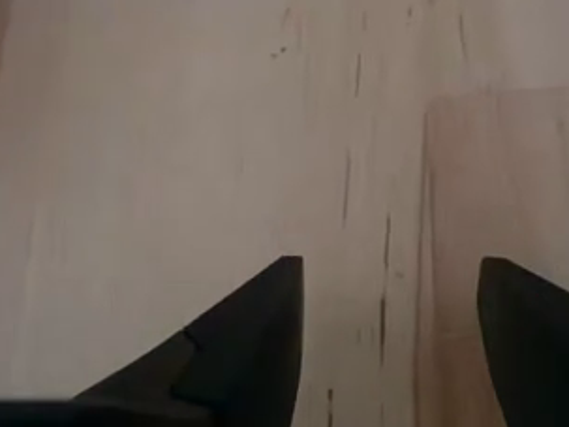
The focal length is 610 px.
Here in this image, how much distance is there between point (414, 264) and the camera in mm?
116

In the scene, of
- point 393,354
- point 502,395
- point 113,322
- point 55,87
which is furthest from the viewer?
point 55,87

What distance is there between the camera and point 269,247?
0.127m

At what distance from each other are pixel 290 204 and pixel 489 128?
0.044 m

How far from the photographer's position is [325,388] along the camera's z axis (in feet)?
0.379

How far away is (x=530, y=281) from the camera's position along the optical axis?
90 mm

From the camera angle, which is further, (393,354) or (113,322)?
(113,322)

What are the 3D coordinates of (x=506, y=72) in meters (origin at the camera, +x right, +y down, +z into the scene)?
(0.046, -0.029, 0.121)

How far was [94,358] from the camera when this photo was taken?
0.436 ft

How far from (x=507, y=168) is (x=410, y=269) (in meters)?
0.028

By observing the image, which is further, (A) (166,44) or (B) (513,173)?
(A) (166,44)

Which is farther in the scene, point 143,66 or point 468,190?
point 143,66

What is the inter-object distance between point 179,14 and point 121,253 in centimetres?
6.0

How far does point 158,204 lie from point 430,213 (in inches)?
2.37

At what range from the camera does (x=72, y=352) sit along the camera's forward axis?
0.135 m

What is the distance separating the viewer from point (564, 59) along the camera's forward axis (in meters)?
0.118

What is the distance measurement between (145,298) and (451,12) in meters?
0.090

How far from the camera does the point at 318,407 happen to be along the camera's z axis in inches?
4.53

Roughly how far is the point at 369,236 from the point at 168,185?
0.156ft

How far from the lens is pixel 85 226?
14.3cm

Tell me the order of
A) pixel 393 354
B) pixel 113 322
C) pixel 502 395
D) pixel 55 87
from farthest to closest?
pixel 55 87, pixel 113 322, pixel 393 354, pixel 502 395

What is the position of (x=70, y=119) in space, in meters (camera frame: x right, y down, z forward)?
(-0.051, -0.023, 0.153)

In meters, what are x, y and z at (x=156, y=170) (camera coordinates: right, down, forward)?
(-0.028, -0.010, 0.141)
